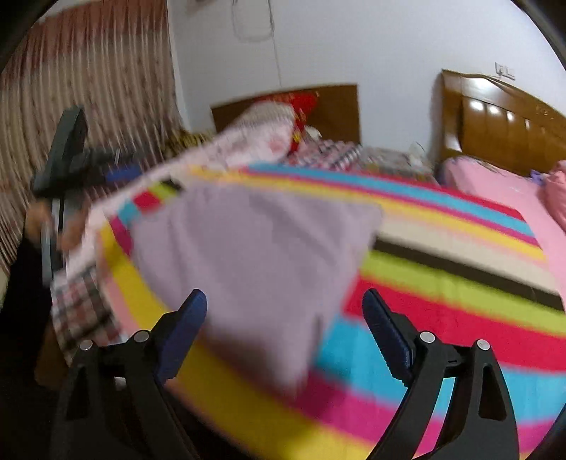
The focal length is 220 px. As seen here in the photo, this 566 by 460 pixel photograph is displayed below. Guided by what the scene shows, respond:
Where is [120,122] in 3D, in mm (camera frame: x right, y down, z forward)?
(-1566, -1070, 1444)

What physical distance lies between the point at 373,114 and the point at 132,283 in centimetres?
164.8

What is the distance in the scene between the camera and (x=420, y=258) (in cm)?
25.7

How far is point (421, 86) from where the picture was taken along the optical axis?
99.5 cm

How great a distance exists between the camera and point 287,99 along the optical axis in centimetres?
138.9

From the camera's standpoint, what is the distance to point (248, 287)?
20.4 centimetres

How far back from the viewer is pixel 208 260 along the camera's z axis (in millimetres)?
238

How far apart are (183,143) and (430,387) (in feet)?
7.365

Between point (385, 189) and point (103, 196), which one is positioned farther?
point (103, 196)

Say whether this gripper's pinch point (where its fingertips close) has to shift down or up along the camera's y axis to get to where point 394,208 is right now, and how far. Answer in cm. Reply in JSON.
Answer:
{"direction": "up", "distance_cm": 8.4}

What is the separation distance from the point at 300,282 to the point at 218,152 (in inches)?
59.51

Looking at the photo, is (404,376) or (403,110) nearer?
(404,376)

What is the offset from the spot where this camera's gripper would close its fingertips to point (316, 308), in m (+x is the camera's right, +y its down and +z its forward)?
(0.026, 0.026, 0.050)

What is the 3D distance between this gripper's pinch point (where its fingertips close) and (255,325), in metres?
0.061

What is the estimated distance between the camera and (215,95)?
1846mm

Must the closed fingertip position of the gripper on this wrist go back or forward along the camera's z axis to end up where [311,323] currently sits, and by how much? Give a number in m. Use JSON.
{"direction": "forward", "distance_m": 0.038}

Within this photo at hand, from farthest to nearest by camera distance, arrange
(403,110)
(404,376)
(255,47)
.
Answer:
(255,47)
(403,110)
(404,376)

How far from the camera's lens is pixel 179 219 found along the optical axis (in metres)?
0.311

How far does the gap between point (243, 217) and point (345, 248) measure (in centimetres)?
14.2

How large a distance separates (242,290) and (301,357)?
0.284ft

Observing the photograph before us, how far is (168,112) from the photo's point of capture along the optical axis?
75.45 inches

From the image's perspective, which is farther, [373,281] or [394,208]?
[394,208]

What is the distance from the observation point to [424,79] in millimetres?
949

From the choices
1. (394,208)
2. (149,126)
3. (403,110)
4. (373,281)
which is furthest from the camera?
(149,126)

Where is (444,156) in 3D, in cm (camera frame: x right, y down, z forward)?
(103.0, -50.4, 106.4)

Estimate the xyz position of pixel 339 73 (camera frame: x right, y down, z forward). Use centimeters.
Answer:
(39.8, -117.4, 123.8)

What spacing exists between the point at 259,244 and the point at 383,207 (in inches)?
10.08
